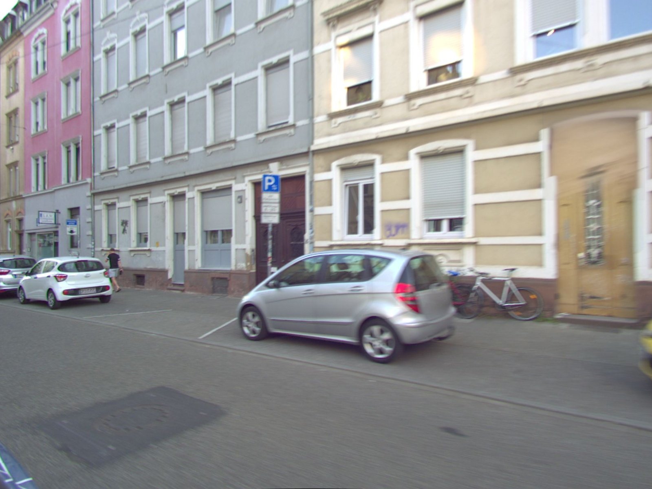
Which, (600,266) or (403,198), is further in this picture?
(403,198)

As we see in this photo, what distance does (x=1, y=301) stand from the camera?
14447 mm

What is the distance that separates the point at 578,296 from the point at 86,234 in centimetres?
2042

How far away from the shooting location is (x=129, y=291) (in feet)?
55.2

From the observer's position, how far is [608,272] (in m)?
8.12

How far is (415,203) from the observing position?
33.1 feet

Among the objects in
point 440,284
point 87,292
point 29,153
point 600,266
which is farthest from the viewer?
point 29,153

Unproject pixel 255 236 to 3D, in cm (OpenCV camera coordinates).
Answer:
(-238, -27, 1355)

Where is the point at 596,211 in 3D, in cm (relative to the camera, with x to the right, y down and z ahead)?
(543, -65, 834)

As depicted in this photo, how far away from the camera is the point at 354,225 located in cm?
1307

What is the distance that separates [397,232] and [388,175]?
4.77 ft

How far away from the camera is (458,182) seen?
9717 millimetres

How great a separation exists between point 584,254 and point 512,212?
155 cm

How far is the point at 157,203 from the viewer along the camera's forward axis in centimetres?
1640

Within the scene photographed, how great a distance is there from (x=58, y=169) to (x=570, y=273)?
24013 mm

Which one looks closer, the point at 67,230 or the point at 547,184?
the point at 547,184

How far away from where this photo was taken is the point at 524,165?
8.73 metres

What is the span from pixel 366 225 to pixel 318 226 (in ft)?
8.36

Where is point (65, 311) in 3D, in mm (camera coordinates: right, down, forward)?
(-7431, 1872, 11382)

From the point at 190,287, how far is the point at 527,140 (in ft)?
38.8

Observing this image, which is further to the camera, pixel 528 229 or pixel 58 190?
pixel 58 190

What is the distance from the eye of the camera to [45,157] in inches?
908

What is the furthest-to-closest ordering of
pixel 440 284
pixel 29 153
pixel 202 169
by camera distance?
pixel 29 153 → pixel 202 169 → pixel 440 284
